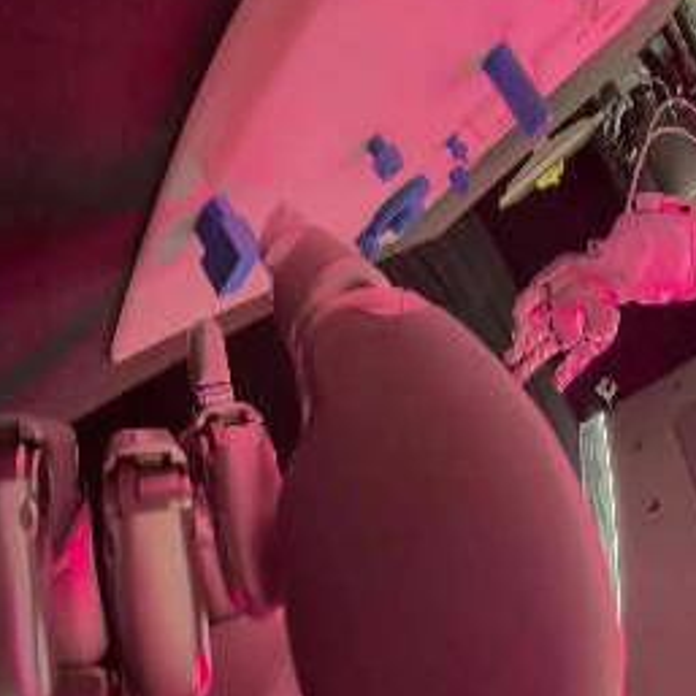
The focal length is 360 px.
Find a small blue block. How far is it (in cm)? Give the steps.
Location: (228, 245)
Edges: (206, 208), (242, 280)
Apparent size = sqrt((242 - 206)^2 + (280 - 208)^2) = 80 px
True size: about 2.8 cm
Depth = focal length * true size / apparent size = 360 * 2.8 / 80 = 12.6 cm
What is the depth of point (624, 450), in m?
1.89
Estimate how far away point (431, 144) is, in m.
0.23
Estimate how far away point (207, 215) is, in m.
0.13
